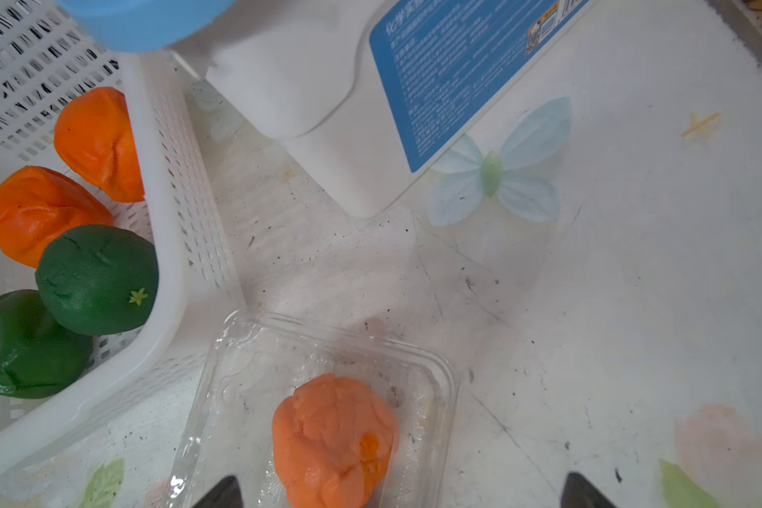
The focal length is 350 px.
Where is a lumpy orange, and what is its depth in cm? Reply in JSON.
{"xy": [333, 423], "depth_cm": 16.6}
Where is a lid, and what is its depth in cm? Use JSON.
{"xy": [140, 8], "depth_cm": 8.2}
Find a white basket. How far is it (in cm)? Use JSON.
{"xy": [5, 58], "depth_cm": 30.0}
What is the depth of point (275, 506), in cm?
22.2
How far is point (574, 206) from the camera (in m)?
0.221
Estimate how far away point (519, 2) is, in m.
0.184
